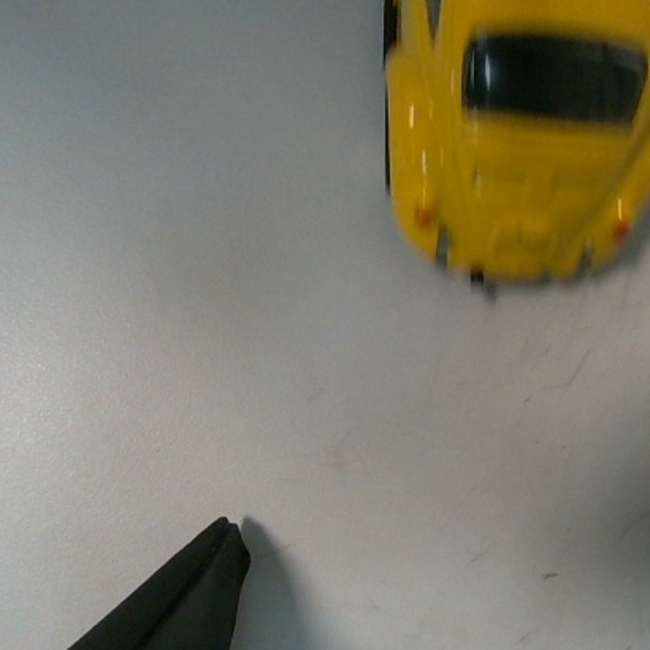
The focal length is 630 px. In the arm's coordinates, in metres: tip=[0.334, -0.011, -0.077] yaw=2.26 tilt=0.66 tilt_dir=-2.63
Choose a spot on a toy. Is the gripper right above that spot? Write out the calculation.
Toy: at (528, 137)
Where the gripper would land: (455, 525)
Offset right in the picture ~ 0.003 m
Offset up in the picture ~ 0.054 m
Picture right, in the arm's axes = (cos(yaw), sin(yaw)) = (cos(2.26), sin(2.26)) = (-0.636, 0.772)
Picture up, in the arm's axes = (-sin(yaw), cos(yaw)) = (-0.772, -0.636)
Move = offset right * picture right + offset up * picture up = 0.003 * (-0.636, 0.772) + 0.054 * (-0.772, -0.636) = (-0.044, -0.032) m
Goal = tip + move = (0.334, -0.011) + (-0.044, -0.032) = (0.290, -0.043) m
Length of the move = sqrt((-0.044)**2 + (-0.032)**2) = 0.054 m
Lined up (within 0.02 m)? 0.054 >= 0.02, so no
